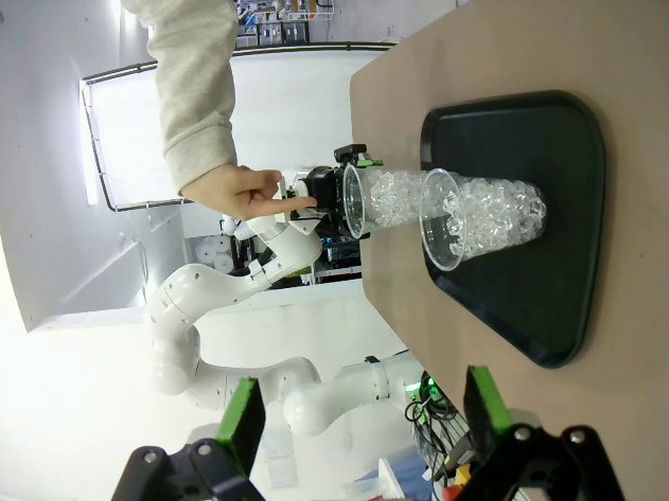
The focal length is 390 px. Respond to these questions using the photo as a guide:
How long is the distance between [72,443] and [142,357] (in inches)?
21.79

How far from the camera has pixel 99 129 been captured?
188.0cm

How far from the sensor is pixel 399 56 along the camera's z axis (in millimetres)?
678

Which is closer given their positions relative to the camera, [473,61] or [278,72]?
[473,61]

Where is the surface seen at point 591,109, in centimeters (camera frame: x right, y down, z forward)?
(22.1, -12.3, 26.6)

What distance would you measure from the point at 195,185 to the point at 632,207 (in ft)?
1.519

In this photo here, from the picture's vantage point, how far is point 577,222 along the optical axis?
11.98 inches

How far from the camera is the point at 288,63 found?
1989 millimetres

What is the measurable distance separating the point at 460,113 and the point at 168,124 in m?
0.380

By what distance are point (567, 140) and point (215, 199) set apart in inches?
15.78

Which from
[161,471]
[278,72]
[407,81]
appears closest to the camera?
[161,471]

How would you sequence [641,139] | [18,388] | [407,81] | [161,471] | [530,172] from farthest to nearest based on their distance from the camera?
[18,388], [407,81], [530,172], [641,139], [161,471]

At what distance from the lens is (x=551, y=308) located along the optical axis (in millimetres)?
355

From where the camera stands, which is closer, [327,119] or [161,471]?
[161,471]

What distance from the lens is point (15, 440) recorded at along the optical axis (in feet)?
3.493

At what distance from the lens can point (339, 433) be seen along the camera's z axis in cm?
115.9

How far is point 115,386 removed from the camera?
1.106m

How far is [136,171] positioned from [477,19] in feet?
6.855

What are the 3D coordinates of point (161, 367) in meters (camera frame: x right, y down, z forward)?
(-0.362, 0.243, 0.731)

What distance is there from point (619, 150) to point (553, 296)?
0.167m

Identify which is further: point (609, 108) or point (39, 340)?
point (39, 340)

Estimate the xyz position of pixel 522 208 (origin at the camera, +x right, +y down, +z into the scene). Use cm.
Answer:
(16.7, -3.9, 31.7)

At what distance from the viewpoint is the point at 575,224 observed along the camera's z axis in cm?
30.9
